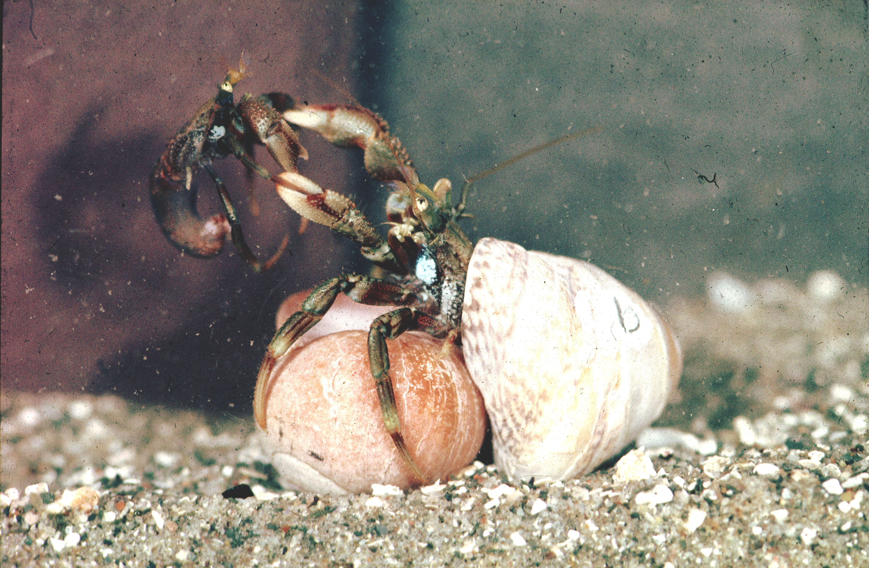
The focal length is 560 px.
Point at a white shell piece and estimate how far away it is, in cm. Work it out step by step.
Location: (562, 359)
Endpoints: (487, 238), (616, 450)
Size in the image = √((616 − 487)² + (450 − 238)²) = 248 px
Physical size ≈ 2.0 cm
Depth = focal length × physical size ÷ size in the image = 560 × 2.0 ÷ 248 = 4.5 cm
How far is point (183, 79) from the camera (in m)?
0.051
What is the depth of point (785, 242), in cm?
4.7
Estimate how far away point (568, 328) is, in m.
0.044
